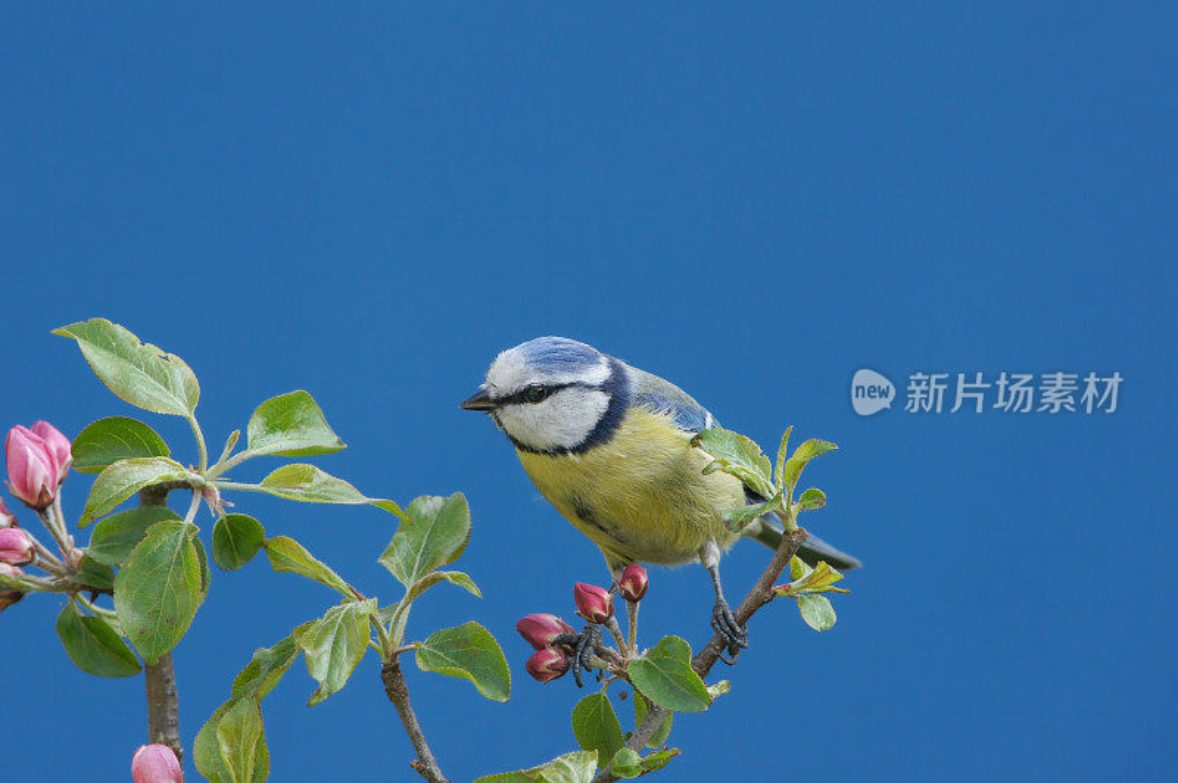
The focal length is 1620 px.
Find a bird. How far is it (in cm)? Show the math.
Position in the image: (626, 467)
Edges: (502, 352), (747, 632)
Apparent size = √((747 − 502)² + (632 − 352)²) = 372 px
True size ≈ 7.2 cm
Distance = focal length × true size / apparent size = 1620 × 7.2 / 372 = 31.4 cm
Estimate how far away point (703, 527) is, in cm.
31.7
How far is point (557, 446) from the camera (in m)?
0.31
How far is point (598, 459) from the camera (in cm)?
31.2
